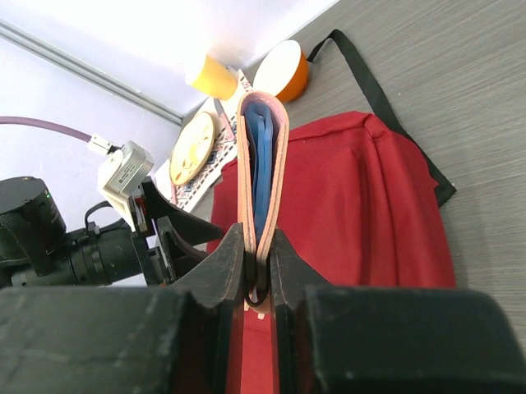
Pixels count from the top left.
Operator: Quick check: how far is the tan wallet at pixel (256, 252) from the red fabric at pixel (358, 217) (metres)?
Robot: Around 0.214 m.
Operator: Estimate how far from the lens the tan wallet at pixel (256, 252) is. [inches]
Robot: Around 4.7 in.
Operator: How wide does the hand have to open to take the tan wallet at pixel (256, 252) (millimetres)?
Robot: Around 16 mm.
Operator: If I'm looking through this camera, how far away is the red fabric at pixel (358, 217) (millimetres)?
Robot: Around 311 mm.
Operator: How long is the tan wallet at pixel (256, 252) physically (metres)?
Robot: Around 0.082 m.
